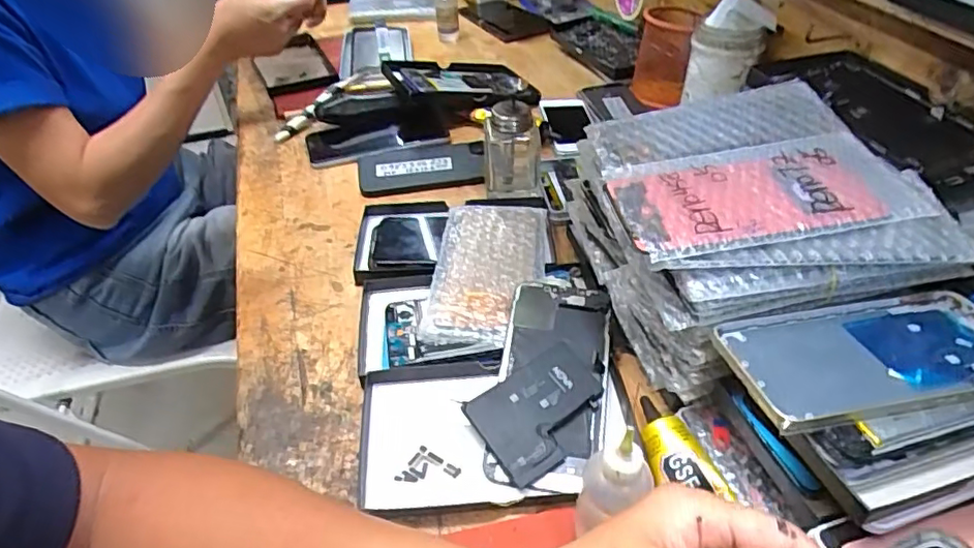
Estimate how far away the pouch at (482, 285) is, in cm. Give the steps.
Edges: (489, 205), (489, 348)
Actual size across the line of sight ≈ 12.1 cm
Size in the image = 348 - 205 = 143 px
Focal length ≈ 600 px
Depth = focal length · actual size / size in the image = 600 · 12.1 / 143 = 50.8 cm
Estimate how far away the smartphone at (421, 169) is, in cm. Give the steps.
Edges: (358, 177), (484, 160)
Actual size across the line of sight ≈ 14.1 cm
Size in the image = √((484 - 358)² + (177 - 160)²) = 127 px
Depth = focal length · actual size / size in the image = 600 · 14.1 / 127 = 66.6 cm
